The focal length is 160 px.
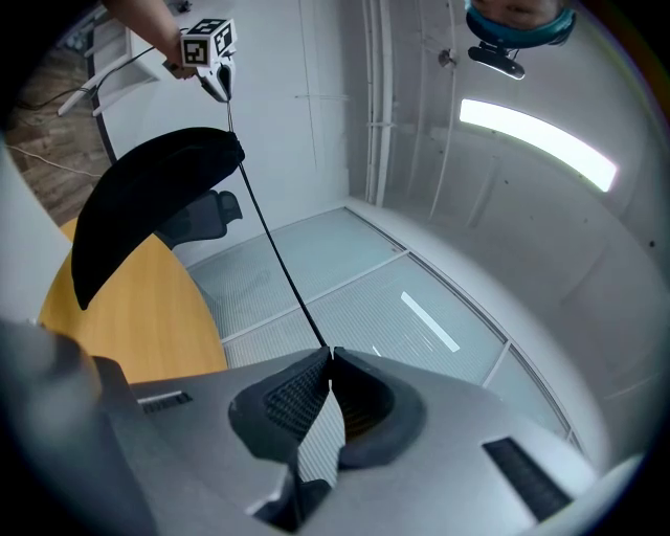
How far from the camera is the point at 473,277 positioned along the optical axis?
1.08 metres

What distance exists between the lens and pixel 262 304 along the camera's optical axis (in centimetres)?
108.0

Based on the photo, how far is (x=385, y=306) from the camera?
40.00 inches

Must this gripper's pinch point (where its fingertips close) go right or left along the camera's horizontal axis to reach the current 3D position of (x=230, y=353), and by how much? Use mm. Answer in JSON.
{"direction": "left", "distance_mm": 660}

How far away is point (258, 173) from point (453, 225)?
7.409 feet

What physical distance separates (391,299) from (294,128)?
6.241 ft

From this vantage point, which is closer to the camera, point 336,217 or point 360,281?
point 360,281

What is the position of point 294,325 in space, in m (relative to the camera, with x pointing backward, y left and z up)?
(-0.963, 0.257, -0.355)

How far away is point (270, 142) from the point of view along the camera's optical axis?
1286 millimetres

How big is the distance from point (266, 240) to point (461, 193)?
2302mm

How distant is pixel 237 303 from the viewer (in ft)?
3.58

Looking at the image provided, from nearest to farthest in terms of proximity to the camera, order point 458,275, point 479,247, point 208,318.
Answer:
point 208,318, point 458,275, point 479,247

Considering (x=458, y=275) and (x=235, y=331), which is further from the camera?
(x=458, y=275)

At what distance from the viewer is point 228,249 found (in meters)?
1.57

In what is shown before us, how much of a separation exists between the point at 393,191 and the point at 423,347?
2136 mm

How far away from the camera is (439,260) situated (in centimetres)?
124.2

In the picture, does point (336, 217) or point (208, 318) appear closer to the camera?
point (208, 318)

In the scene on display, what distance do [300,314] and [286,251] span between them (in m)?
0.69

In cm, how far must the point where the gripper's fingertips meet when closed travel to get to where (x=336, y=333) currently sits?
87.2

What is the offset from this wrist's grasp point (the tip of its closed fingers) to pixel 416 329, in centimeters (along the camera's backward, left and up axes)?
(-77.9, -51.2, -31.8)

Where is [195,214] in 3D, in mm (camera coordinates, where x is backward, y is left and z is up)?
(-1012, 1152, 460)

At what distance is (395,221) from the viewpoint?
1684mm

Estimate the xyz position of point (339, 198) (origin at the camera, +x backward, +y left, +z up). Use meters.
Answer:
(-2.141, -0.069, 1.021)

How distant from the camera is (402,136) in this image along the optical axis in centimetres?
159.3

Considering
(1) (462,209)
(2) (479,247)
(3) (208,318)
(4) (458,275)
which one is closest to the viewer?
(3) (208,318)

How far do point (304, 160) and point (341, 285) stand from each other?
1.48 meters

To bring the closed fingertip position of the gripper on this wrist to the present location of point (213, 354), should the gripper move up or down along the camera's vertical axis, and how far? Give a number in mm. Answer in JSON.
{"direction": "down", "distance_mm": 429}
